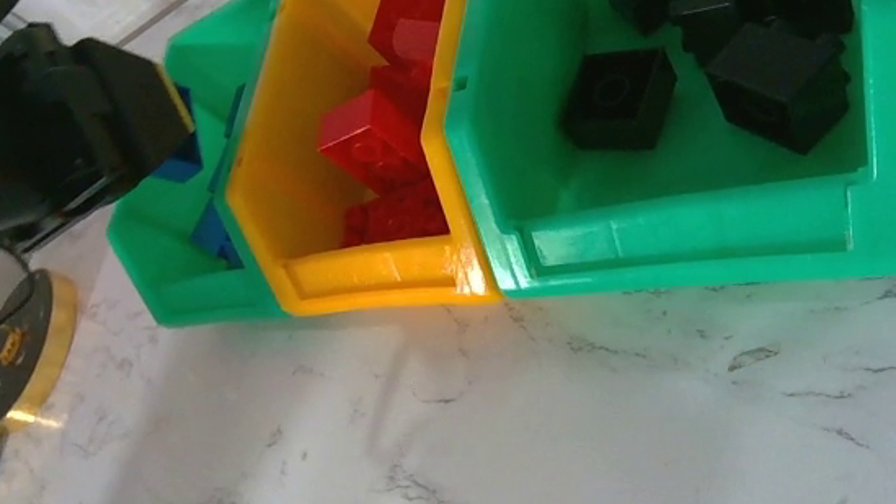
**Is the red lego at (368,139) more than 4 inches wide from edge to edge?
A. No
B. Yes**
A. No

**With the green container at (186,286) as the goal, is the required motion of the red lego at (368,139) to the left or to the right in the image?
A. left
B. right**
A. left

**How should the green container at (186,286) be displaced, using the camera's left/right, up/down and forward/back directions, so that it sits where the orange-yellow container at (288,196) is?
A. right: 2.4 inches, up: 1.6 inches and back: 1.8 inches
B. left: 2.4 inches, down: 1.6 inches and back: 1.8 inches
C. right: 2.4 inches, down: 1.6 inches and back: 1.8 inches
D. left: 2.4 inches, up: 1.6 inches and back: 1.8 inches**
A. right: 2.4 inches, up: 1.6 inches and back: 1.8 inches

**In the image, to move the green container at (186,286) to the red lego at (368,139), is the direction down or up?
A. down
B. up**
B. up

